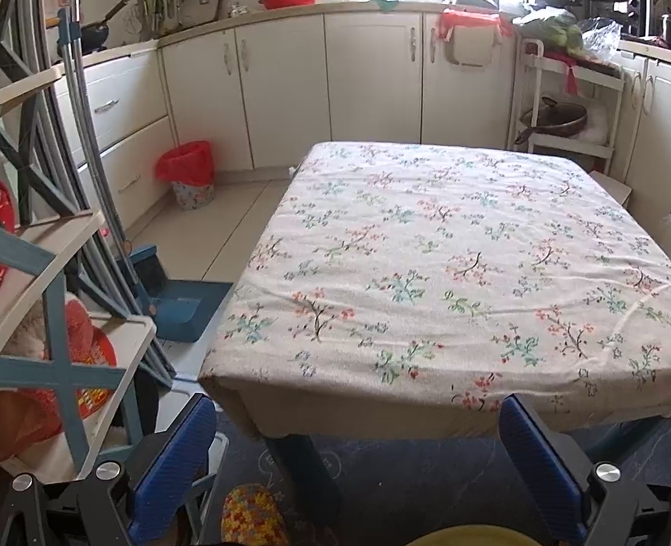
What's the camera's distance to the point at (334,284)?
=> 296 millimeters
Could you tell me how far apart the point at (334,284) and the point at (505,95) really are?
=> 1291 millimeters
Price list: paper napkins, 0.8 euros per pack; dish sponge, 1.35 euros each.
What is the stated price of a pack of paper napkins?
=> A pack of paper napkins is priced at 0.8 euros.
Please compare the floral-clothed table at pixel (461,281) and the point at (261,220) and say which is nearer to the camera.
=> The floral-clothed table at pixel (461,281)
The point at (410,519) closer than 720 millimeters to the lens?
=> Yes
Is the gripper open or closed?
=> Open.
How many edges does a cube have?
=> A cube has twelve edges.
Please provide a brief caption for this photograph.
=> A robot's gripper faces a cloth-covered table in a domestic kitchen with pale cabinets.
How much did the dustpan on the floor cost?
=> Cannot be determined.
